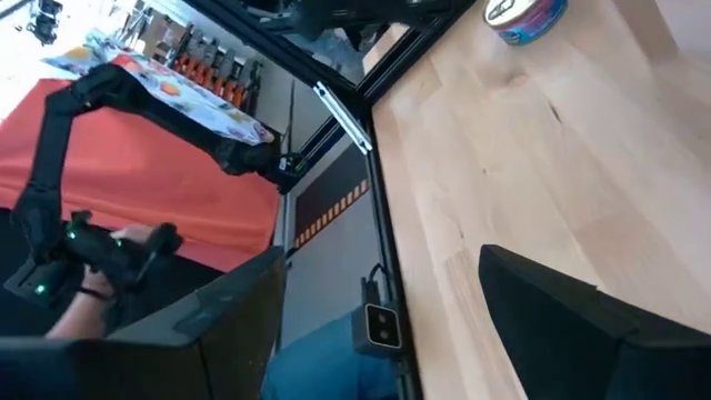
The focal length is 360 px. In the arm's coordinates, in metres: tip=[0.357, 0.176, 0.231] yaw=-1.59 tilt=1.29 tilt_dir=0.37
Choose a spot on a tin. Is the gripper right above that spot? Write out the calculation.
Tin: pixel (522, 18)
Where the gripper would land: (680, 392)
Offset right in the image ≈ 0.056 m (measured parallel to the ground, though from here the point appears left of the landing spot)
Offset up in the image ≈ 0.363 m
Image right, in the arm's axes = (cos(yaw), sin(yaw)) = (cos(-1.59), sin(-1.59)) = (-0.019, -1.000)
Image up, in the arm's axes = (-sin(yaw), cos(yaw)) = (1.000, -0.019)
Move = offset right × image right + offset up × image up = 0.056 × (-0.019, -1.000) + 0.363 × (1.000, -0.019) = (0.362, -0.063) m
Target = tip + move = (0.357, 0.176) + (0.362, -0.063) = (0.719, 0.113) m
Distance to move = √(0.362² + (-0.063)²) = 0.367 m
Lined up (within 0.02 m)? 0.367 ≥ 0.02, so no
